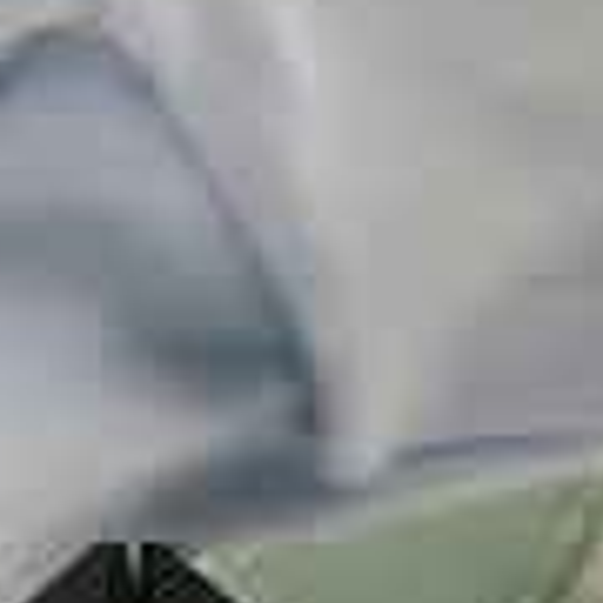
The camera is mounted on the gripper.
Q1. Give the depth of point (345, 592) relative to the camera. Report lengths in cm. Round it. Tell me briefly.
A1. Point (345, 592) is at a depth of 41 cm.

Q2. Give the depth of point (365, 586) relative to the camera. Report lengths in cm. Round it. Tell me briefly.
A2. Point (365, 586) is at a depth of 42 cm.

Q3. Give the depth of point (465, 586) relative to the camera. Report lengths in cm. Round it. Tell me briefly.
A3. Point (465, 586) is at a depth of 46 cm.

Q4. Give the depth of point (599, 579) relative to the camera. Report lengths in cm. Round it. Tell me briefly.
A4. Point (599, 579) is at a depth of 53 cm.

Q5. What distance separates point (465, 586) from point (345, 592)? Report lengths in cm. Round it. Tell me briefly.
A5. A straight line from point (465, 586) to point (345, 592) would be 6 cm long.

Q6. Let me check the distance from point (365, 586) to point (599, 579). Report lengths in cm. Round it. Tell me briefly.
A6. The direct distance between point (365, 586) and point (599, 579) works out to 14 cm.

